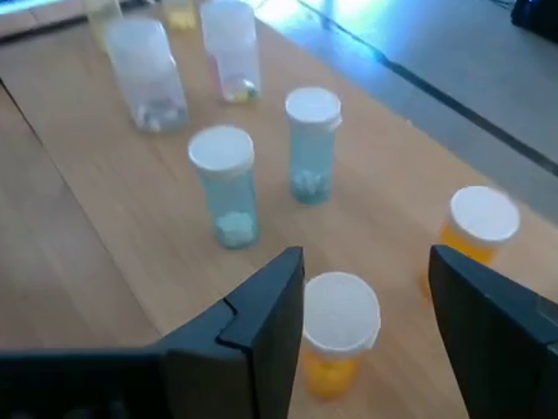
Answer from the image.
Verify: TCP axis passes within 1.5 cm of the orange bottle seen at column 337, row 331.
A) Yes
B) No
B)

